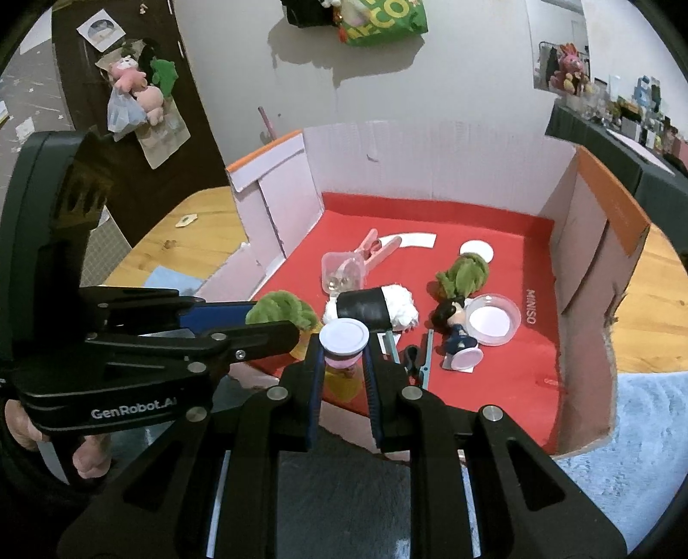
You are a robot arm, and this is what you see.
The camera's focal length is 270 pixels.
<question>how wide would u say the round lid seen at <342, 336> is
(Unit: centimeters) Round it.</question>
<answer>2 cm.</answer>
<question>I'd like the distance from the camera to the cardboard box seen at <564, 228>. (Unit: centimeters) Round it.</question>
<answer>18 cm.</answer>
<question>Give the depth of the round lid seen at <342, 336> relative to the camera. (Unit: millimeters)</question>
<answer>110 mm.</answer>
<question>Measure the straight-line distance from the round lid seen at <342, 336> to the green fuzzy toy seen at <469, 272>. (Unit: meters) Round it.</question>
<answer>0.11 m.</answer>
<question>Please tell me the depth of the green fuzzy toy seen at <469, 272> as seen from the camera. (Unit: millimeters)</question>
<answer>174 mm.</answer>
